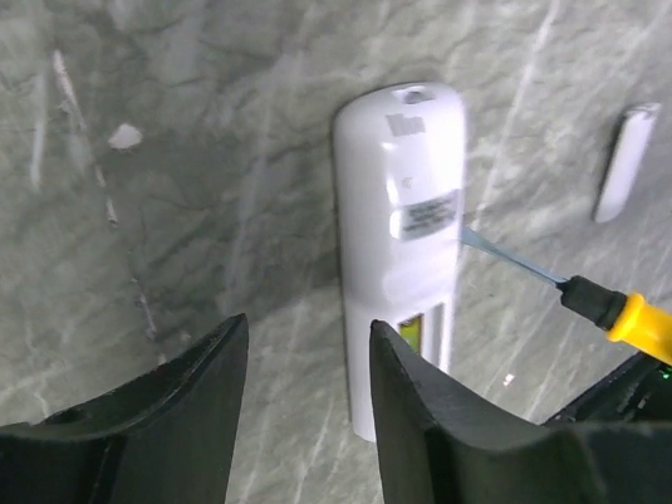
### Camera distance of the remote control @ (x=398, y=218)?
Around 15.0 cm

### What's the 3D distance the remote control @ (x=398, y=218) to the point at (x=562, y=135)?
Around 11.0 cm

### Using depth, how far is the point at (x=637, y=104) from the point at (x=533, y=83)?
Around 8.6 cm

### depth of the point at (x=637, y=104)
Around 24.0 cm

